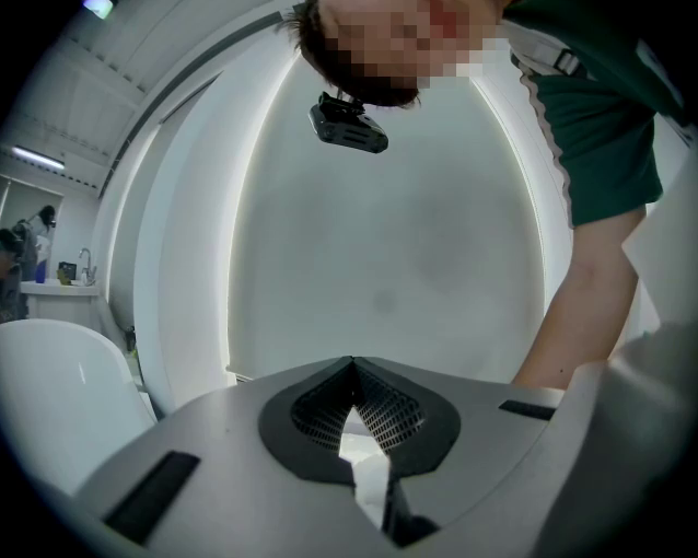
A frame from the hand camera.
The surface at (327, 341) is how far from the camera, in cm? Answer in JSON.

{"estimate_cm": 34.7}

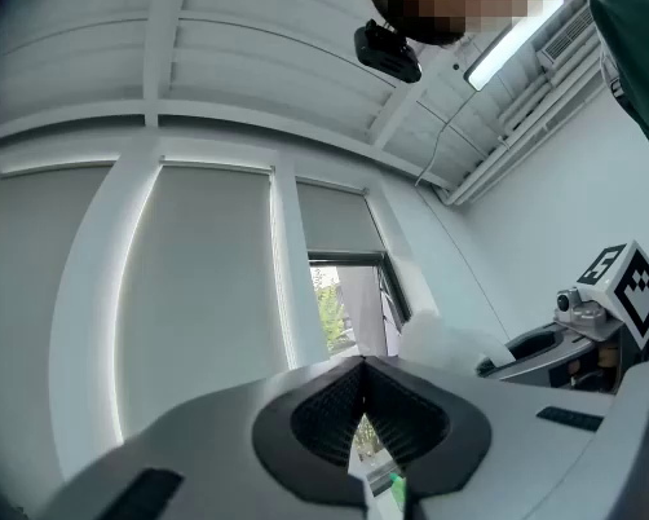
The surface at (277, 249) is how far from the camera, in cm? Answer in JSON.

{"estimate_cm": 102.6}

